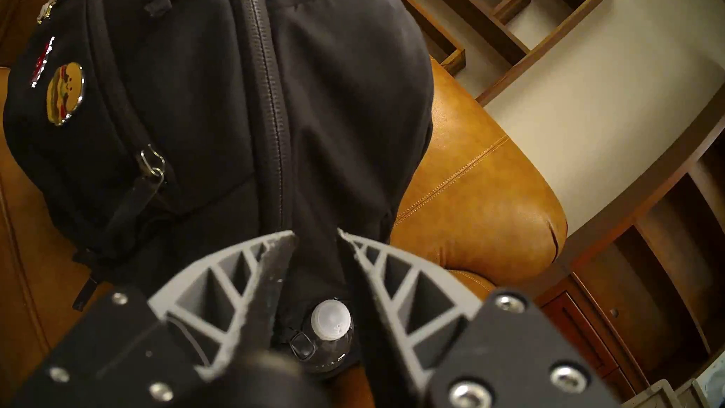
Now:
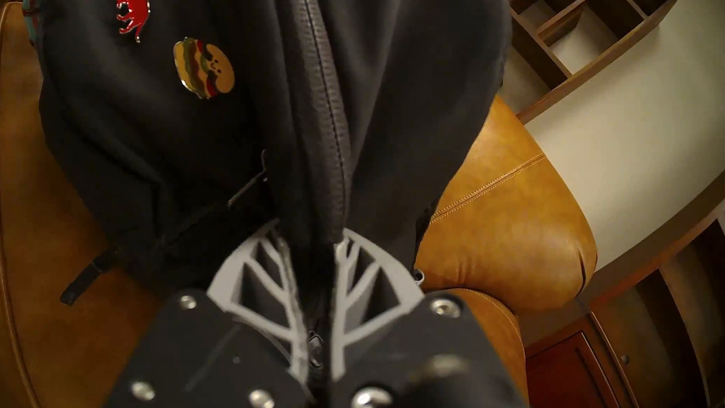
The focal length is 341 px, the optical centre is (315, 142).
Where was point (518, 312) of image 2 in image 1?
[500, 284]
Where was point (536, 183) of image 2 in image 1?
[502, 165]
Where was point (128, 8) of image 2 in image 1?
moved
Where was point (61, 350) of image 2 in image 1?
hidden
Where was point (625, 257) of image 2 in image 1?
[600, 216]
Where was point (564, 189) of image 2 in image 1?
[529, 167]
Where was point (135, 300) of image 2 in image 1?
hidden
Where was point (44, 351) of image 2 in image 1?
hidden
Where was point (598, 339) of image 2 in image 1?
[583, 297]
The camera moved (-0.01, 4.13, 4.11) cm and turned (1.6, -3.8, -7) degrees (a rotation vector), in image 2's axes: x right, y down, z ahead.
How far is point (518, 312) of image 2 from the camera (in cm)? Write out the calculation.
Match in image 1: (500, 284)
Lens distortion: too large to triangulate
Estimated depth ≈ 67.9 cm
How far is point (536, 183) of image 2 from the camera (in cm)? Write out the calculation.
Match in image 1: (502, 165)
Lens distortion: too large to triangulate
Estimated depth ≈ 66.9 cm
